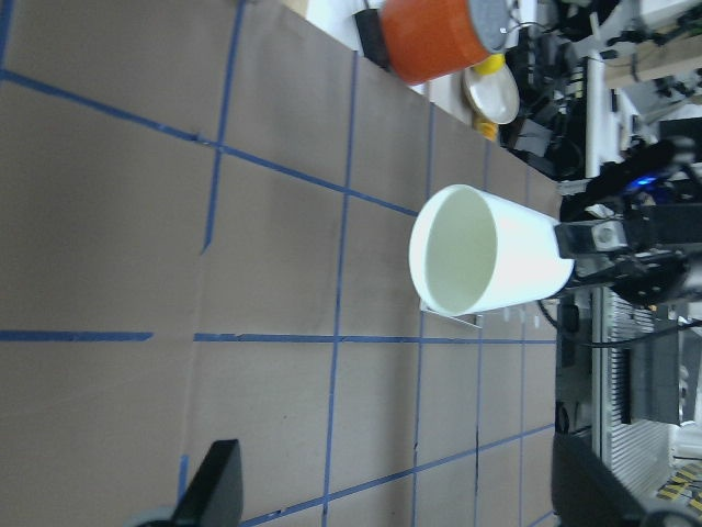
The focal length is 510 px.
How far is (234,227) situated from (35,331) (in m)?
0.26

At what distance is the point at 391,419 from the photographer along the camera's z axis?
0.90m

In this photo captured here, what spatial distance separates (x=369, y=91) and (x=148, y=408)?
0.61 m

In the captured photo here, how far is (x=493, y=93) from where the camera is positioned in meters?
1.28

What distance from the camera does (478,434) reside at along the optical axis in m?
1.13

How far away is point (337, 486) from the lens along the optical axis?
79.1 cm

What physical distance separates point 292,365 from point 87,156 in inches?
14.87

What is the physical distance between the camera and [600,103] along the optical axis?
79.35 inches

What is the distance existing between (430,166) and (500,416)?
62.3cm

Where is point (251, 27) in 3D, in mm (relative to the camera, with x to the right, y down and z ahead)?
(-140, -325, 697)

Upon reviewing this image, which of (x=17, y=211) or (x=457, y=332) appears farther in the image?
(x=457, y=332)

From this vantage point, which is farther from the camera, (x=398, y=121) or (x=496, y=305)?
(x=398, y=121)

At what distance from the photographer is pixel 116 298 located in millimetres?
547

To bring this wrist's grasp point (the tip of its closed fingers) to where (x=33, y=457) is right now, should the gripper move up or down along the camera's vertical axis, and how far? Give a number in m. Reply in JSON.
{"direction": "down", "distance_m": 0.125}

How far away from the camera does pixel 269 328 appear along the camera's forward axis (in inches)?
27.59

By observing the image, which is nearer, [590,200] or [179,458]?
[590,200]

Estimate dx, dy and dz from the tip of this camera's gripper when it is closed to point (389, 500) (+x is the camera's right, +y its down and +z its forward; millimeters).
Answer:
(50, 354, 731)

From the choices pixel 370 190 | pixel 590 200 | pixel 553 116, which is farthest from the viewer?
pixel 553 116

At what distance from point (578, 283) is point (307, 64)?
1.872ft

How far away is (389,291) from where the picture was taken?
2.986ft

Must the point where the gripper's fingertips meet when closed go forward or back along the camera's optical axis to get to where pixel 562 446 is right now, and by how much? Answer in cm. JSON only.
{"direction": "back", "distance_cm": 2.1}

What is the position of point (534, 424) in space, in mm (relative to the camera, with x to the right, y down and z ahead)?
(482, 424, 1357)

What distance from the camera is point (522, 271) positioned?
0.32 m

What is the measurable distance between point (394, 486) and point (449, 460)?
7.31 inches

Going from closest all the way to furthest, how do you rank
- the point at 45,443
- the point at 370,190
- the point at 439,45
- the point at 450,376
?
the point at 45,443
the point at 370,190
the point at 439,45
the point at 450,376

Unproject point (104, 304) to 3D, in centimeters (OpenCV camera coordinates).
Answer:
(-26.3, 4.1, 53.7)

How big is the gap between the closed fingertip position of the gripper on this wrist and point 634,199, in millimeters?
348
